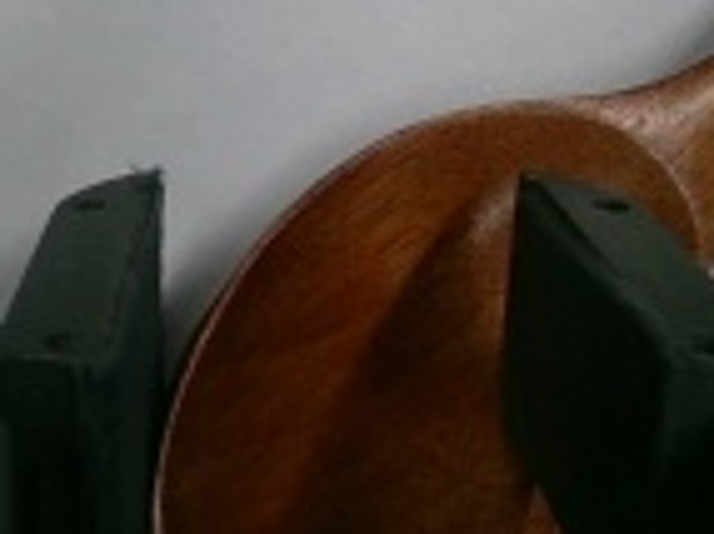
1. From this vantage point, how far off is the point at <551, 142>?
10.3 centimetres
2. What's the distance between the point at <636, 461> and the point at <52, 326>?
4.0 centimetres
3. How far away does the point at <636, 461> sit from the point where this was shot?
7.4 centimetres
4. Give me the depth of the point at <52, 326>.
7.2 centimetres
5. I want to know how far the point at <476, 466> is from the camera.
9.6 centimetres
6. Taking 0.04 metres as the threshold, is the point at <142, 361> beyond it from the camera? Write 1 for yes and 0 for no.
1
